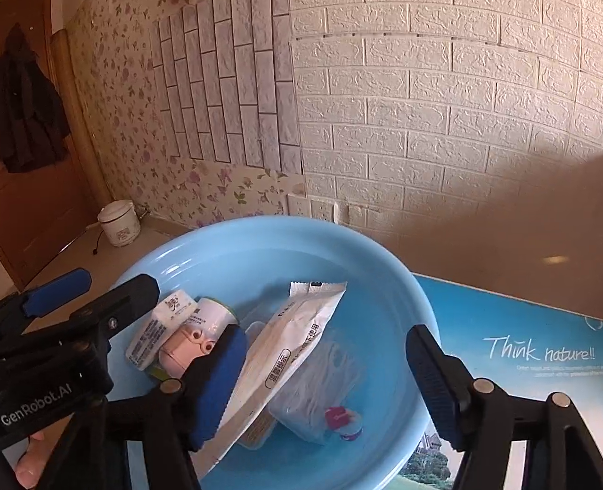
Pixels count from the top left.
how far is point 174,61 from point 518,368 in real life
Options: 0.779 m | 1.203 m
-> 1.203 m
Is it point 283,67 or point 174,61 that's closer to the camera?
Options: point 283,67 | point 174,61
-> point 283,67
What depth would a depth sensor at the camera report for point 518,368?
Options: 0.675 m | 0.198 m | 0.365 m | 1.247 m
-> 0.198 m
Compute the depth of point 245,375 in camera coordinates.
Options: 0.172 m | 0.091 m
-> 0.172 m
